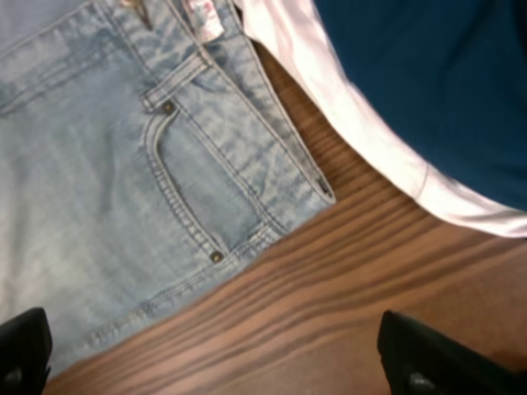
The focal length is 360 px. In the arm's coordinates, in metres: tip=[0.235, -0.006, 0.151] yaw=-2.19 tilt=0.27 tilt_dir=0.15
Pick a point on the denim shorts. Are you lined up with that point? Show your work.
Denim shorts: at (97, 175)
Where the gripper would land: (265, 195)
Offset right in the picture ≈ -0.131 m
Offset up in the picture ≈ 0.007 m
Picture right, in the arm's axes = (cos(yaw), sin(yaw)) = (cos(-2.19), sin(-2.19)) = (-0.580, -0.814)
Picture up, in the arm's axes = (-sin(yaw), cos(yaw)) = (0.814, -0.580)
Move = offset right × picture right + offset up × picture up = -0.131 × (-0.580, -0.814) + 0.007 × (0.814, -0.580) = (0.082, 0.103) m
New position = tip + move = (0.235, -0.006) + (0.082, 0.103) = (0.317, 0.097) m
Distance to move = √(0.082² + 0.103²) = 0.132 m
Lined up (within 0.02 m)? 0.132 ≥ 0.02, so no
